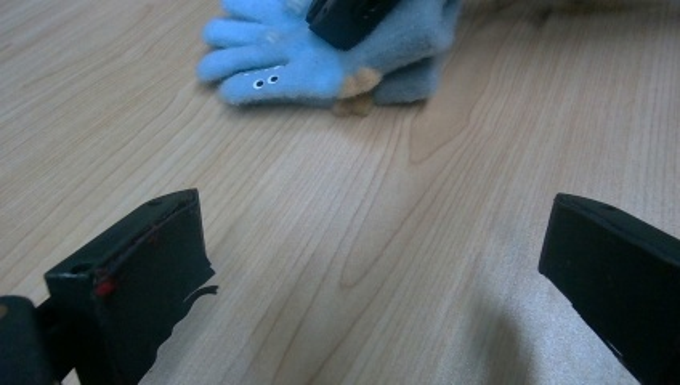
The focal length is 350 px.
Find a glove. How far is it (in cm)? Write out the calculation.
Pixel: (321, 55)
Opposite edges: (202, 57), (441, 57)
Span in the image = 441 − 202 = 239 px
True span ≈ 11.7 cm
Distance from the camera = focal length × true span / span in the image = 350 × 11.7 / 239 = 17.1 cm
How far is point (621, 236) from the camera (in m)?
0.07
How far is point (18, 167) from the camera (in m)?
0.16
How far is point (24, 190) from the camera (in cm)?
15.5
